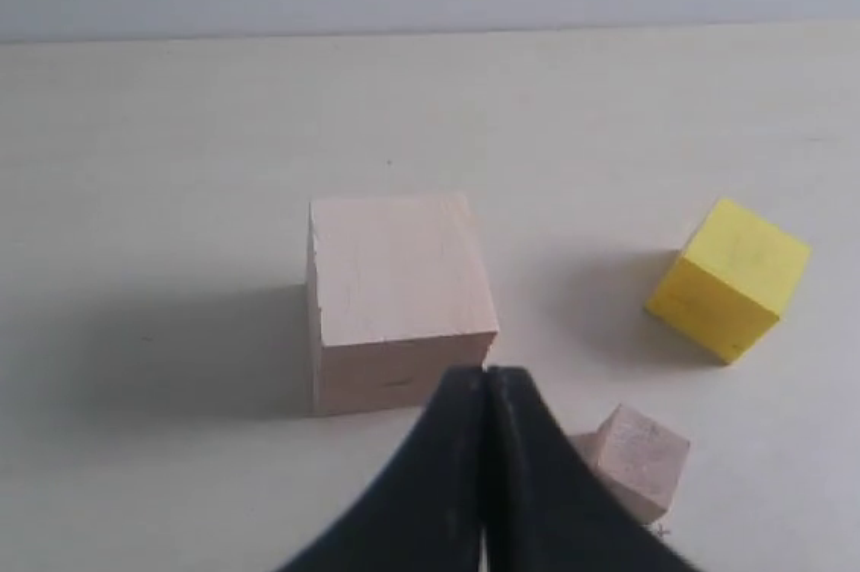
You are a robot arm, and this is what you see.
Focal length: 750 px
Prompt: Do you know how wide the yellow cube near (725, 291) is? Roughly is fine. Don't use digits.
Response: six centimetres

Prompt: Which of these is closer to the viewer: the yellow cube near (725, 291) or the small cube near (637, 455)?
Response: the small cube

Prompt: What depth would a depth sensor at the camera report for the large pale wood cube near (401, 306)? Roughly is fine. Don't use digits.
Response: thirty-four centimetres

